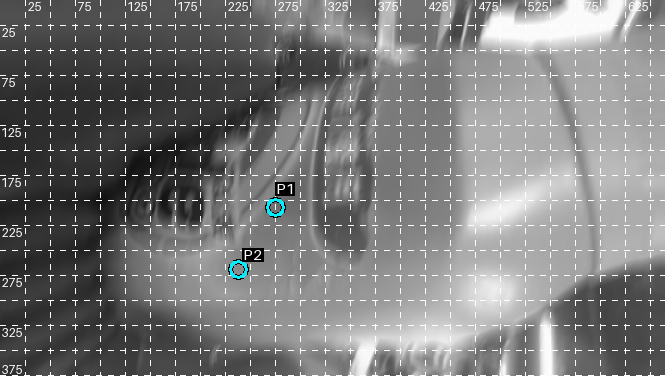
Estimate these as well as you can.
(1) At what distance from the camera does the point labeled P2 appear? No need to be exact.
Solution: Depth: 92 mm.
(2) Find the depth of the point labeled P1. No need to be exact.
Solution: 88 mm from the camera.
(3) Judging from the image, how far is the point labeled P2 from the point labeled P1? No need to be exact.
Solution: Around 21 mm.
